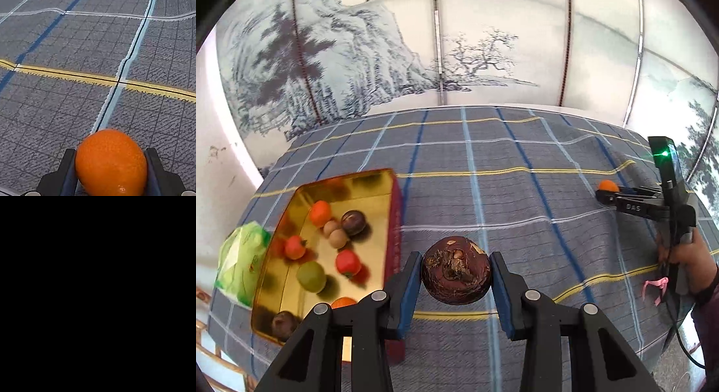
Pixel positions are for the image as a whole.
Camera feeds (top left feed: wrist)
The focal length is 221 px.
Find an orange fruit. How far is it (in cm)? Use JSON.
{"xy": [112, 168], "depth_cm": 9.7}
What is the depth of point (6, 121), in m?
0.160
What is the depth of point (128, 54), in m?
0.197
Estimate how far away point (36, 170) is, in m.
0.131
